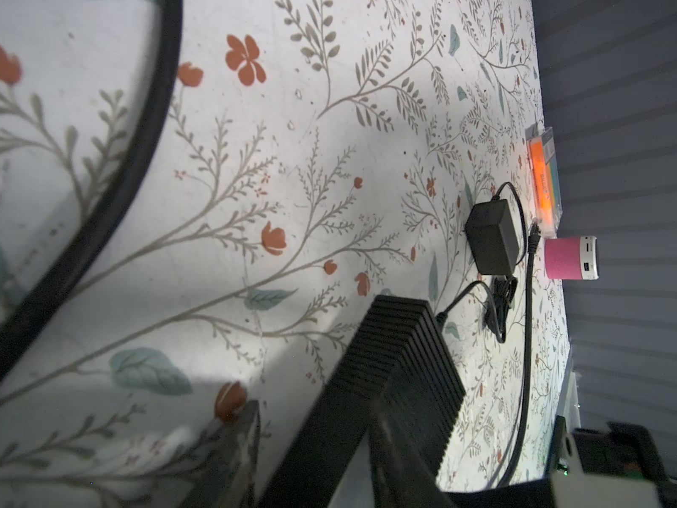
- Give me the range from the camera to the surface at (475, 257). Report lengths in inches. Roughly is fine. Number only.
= 10
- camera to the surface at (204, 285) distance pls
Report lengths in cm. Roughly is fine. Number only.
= 9
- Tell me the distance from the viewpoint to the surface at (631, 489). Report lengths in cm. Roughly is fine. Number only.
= 7
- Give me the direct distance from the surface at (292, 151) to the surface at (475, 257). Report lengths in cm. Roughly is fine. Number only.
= 20
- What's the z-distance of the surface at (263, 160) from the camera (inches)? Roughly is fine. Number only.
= 4
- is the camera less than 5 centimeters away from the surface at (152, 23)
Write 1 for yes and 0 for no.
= 0
